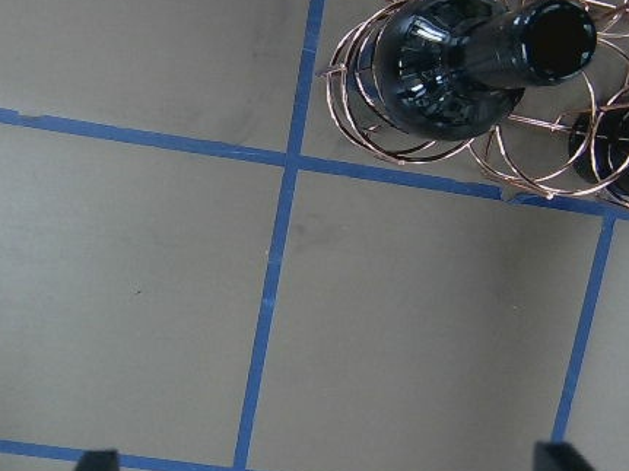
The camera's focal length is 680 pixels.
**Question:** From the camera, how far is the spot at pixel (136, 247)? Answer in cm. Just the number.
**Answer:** 47.1

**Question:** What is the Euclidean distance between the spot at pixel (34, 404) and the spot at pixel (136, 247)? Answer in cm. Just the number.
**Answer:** 13.8

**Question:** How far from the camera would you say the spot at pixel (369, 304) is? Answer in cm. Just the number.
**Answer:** 49.7

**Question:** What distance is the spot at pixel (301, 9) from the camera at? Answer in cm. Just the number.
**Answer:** 45.5

